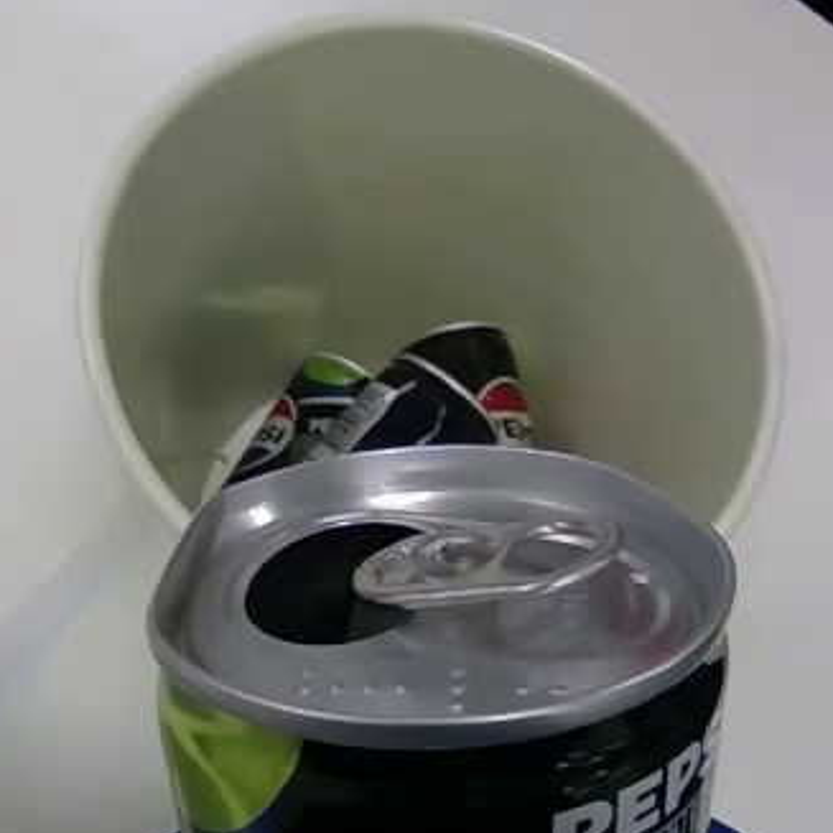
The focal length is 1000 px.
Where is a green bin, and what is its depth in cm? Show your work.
Location: (709, 235)
Edge pixels: (87, 272), (757, 276)
Span in the image = √((757 - 87)² + (276 - 272)²) = 670 px
True span ≈ 19.6 cm
Distance = focal length × true span / span in the image = 1000 × 19.6 / 670 = 29.3 cm
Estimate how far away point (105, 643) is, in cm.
45.4
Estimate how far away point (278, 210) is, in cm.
35.8
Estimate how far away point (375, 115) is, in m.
0.339
